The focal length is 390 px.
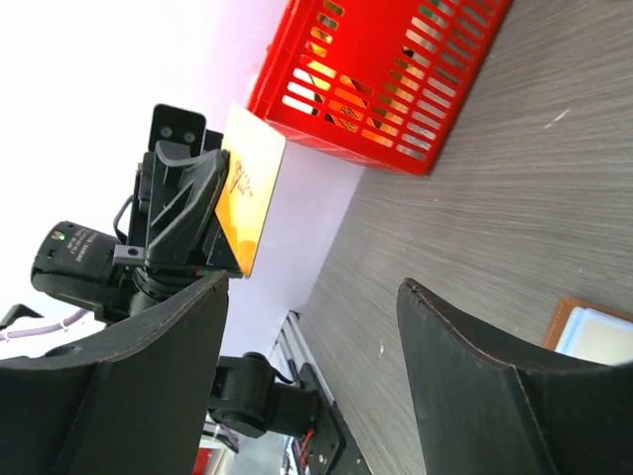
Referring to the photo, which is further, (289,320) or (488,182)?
(289,320)

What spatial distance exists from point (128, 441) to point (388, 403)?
0.366 m

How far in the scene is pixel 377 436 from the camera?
0.391 metres

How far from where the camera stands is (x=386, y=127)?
0.468m

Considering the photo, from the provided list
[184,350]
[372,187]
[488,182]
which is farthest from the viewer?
[372,187]

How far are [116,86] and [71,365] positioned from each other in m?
0.740

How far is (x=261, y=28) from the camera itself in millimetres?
711

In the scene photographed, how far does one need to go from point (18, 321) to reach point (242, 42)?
566 millimetres

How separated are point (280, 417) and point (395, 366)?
0.589 feet

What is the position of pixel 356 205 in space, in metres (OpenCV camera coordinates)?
(0.072, -0.057, 0.700)

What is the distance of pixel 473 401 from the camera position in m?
0.077

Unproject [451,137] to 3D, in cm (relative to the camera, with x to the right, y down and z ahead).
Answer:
(16.9, -12.5, 48.2)

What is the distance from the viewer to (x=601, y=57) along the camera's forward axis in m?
0.310

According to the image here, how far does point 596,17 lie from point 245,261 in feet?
1.254

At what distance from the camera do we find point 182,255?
222 mm

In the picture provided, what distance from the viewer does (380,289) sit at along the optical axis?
50.3 cm

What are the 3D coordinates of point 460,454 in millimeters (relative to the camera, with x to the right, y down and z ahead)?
(32, 47, 84)

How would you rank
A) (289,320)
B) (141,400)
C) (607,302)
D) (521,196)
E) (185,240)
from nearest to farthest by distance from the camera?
(141,400) < (185,240) < (607,302) < (521,196) < (289,320)

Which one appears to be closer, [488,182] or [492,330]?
[492,330]

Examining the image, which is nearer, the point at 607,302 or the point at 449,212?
the point at 607,302

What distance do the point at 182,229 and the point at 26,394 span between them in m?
0.164

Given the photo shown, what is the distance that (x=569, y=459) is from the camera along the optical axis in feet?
0.175

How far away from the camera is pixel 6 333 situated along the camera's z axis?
0.430m
